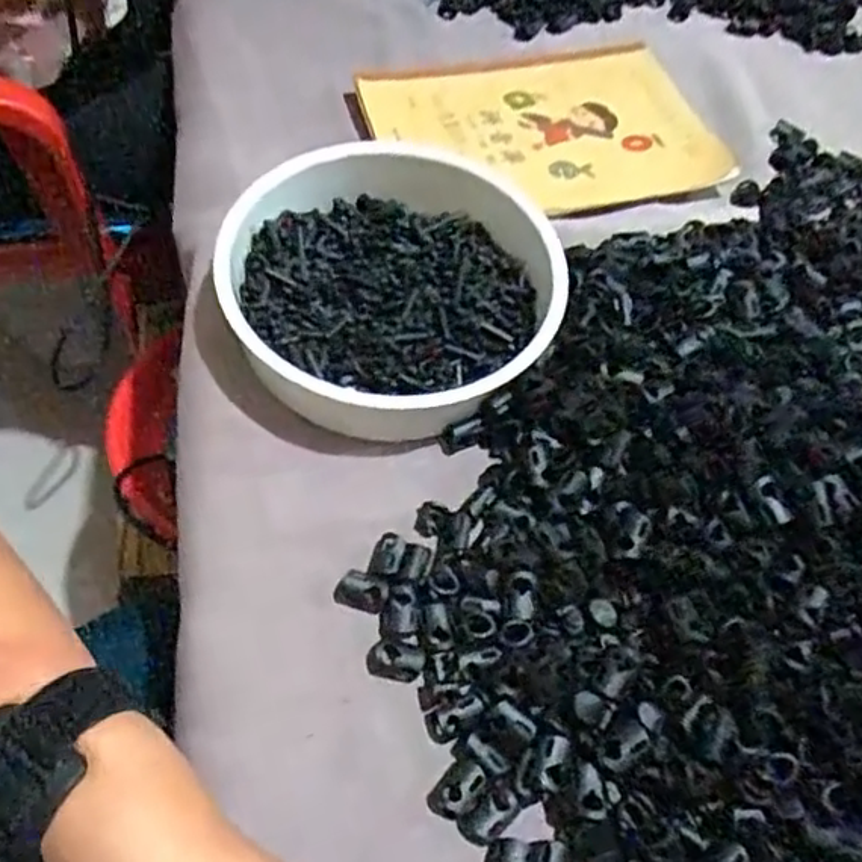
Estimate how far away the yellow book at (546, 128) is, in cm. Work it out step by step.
Edge pixels: (358, 131), (684, 96)
Real span ≈ 20.5 cm
Span in the image = sqrt((684 - 358)^2 + (131 - 96)^2) = 328 px
Focal length ≈ 840 px
Depth = focal length * real span / span in the image = 840 * 20.5 / 328 = 52.5 cm
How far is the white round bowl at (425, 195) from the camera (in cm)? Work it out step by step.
Edge pixels: (214, 292), (568, 292)
Real span ≈ 17.4 cm
Span in the image = 568 - 214 = 354 px
Depth = focal length * real span / span in the image = 840 * 17.4 / 354 = 41.3 cm
